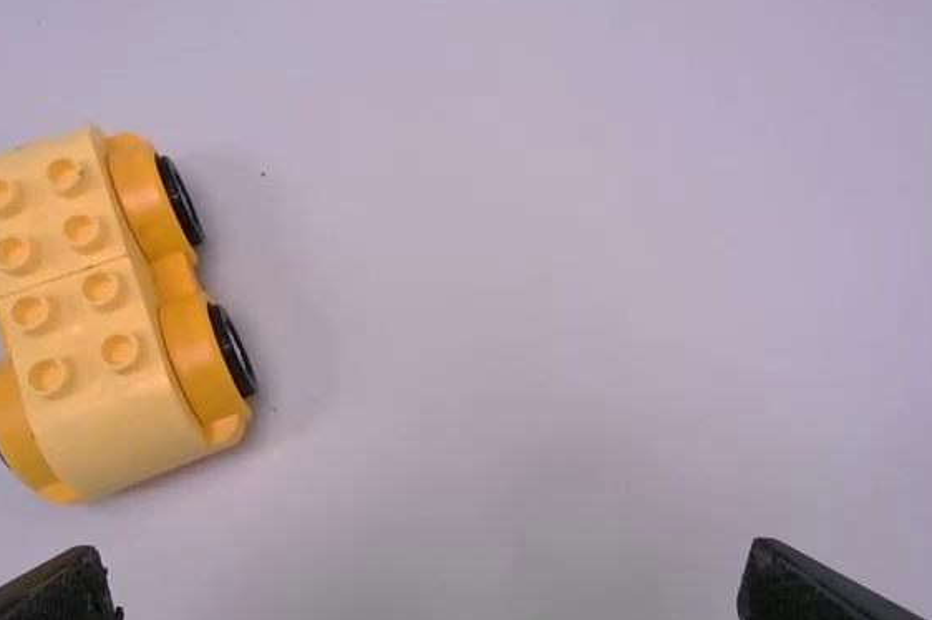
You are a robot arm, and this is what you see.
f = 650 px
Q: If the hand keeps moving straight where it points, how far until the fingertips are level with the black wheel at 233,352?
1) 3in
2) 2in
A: 1
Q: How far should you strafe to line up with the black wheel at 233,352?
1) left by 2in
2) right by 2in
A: 1
